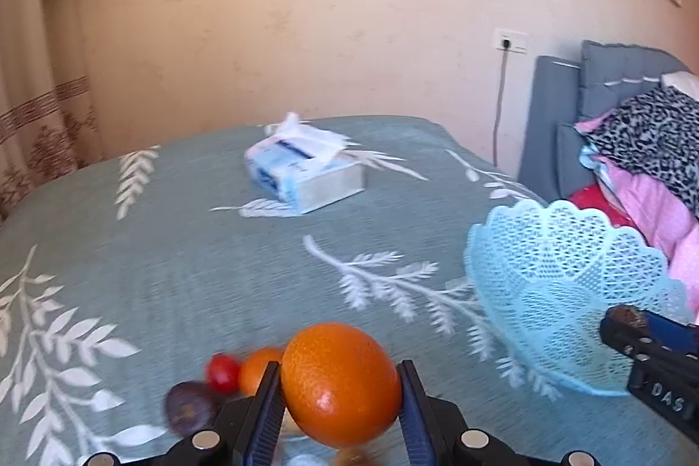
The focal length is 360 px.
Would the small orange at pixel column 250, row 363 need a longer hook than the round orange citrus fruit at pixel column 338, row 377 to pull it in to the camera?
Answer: yes
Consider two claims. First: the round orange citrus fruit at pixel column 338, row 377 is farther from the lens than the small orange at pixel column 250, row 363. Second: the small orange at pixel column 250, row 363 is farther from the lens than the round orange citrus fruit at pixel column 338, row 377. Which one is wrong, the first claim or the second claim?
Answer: the first claim
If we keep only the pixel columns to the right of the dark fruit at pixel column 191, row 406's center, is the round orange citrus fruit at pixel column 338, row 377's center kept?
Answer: yes
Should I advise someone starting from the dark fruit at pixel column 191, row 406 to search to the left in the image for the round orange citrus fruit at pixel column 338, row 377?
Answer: no
